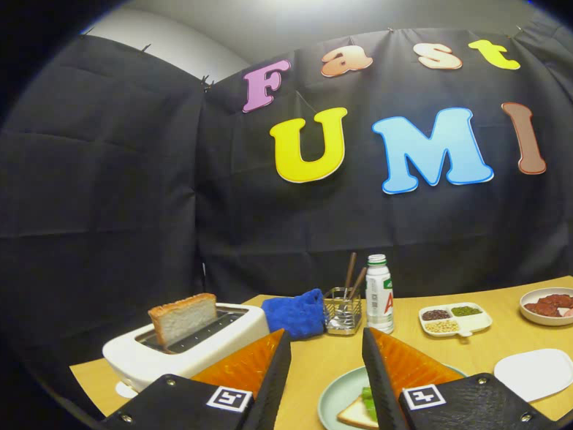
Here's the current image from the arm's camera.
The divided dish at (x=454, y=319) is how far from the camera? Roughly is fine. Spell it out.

thirty-eight centimetres

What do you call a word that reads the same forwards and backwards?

It is called a palindrome.

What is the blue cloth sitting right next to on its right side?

A small wire basket

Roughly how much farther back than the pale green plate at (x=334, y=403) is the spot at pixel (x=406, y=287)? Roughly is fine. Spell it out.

forty-three centimetres

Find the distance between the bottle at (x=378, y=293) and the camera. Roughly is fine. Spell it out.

forty-three centimetres

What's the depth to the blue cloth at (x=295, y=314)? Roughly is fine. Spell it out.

fifty-one centimetres

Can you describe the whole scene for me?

A light wooden table is set with food and kitchen items, including bread in an appliance, a bottle, a blue cloth and several dishes. Behind it hangs a black curtain decorated with colorful letters. Two dark gripper fingers with orange parts reach in from the bottom of the view.

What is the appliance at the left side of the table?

A white toaster

